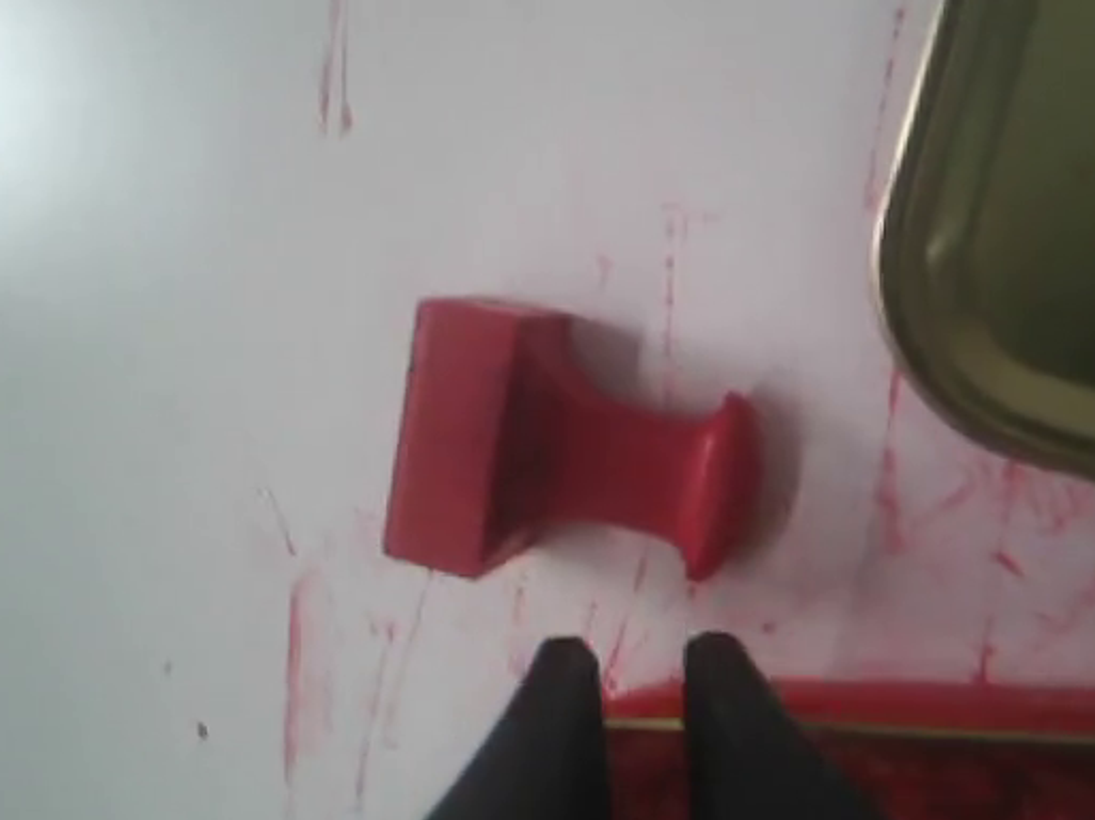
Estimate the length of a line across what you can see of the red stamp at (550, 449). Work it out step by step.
True size ≈ 5.5 cm
Endpoints: (402, 427), (760, 481)
Size in the image = √((760 − 402)² + (481 − 427)²) = 362 px
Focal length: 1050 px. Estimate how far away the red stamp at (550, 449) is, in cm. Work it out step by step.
Distance from the camera = focal length × true size / size in the image = 1050 × 5.5 / 362 = 16.0 cm
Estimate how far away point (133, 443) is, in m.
0.22
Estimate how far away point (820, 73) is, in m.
0.15
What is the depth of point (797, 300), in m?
0.16
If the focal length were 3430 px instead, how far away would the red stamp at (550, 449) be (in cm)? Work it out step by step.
Distance from the camera = focal length × true size / size in the image = 3430 × 5.5 / 362 = 52.1 cm
